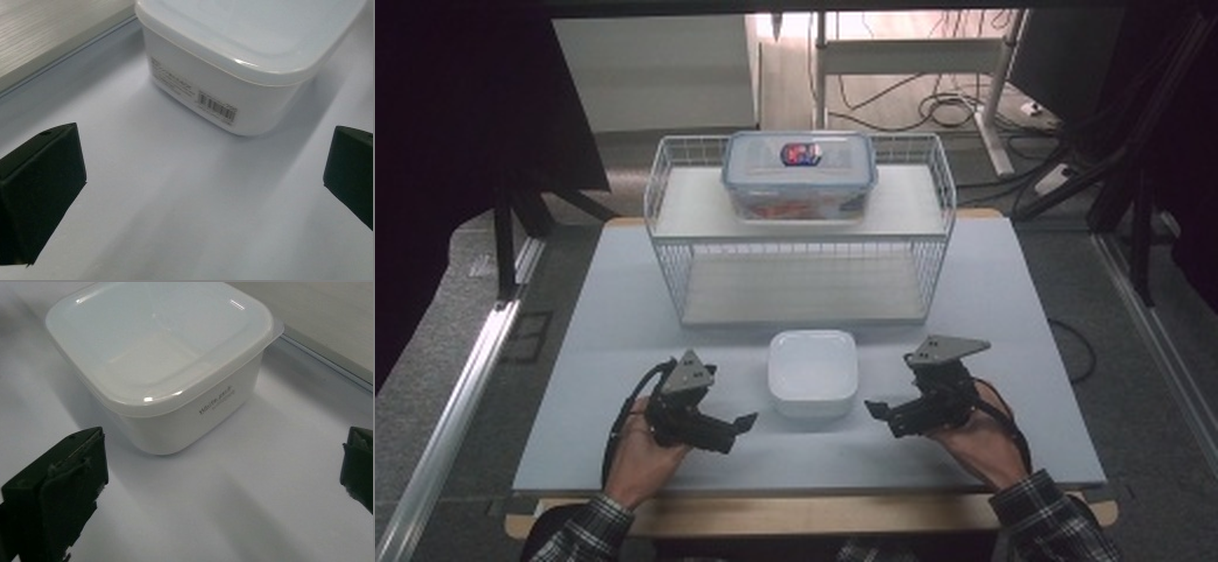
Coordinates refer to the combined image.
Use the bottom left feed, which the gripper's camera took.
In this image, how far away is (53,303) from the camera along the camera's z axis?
294mm

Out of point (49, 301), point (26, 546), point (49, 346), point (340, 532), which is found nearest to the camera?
point (26, 546)

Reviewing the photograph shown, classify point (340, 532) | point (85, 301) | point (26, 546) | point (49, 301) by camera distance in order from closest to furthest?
1. point (26, 546)
2. point (340, 532)
3. point (85, 301)
4. point (49, 301)

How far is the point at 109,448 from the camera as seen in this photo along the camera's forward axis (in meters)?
0.183

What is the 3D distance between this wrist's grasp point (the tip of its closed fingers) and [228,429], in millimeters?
72

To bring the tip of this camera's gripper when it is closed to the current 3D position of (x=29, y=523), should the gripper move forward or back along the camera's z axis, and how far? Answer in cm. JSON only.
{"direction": "back", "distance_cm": 5.0}

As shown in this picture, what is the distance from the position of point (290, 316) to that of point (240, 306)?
0.094m

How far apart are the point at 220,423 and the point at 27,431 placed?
14.6 cm

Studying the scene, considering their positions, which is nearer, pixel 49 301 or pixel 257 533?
pixel 257 533

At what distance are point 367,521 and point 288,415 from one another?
82mm

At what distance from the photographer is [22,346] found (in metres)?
0.255

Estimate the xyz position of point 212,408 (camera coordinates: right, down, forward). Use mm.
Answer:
(16, -8, 154)

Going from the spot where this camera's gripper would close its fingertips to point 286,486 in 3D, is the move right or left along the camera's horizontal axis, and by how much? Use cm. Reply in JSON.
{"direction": "right", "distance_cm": 4.7}

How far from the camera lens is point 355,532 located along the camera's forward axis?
13.7 cm

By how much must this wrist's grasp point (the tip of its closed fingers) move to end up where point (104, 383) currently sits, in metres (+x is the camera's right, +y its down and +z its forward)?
(-0.056, -0.026, 0.016)

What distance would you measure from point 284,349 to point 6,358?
25.7 cm

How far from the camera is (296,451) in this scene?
167 mm

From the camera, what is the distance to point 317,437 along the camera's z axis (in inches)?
6.73

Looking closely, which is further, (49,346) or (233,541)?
(49,346)

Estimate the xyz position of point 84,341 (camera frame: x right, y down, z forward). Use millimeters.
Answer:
(-57, -46, 147)

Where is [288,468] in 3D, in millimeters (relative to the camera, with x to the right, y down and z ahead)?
(67, 30, 161)

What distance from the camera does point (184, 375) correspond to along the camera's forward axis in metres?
0.125

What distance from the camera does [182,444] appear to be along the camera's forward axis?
16.7 cm

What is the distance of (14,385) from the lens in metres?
0.226

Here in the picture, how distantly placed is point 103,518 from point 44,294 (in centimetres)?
28.1

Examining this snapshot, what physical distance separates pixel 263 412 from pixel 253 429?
18 millimetres
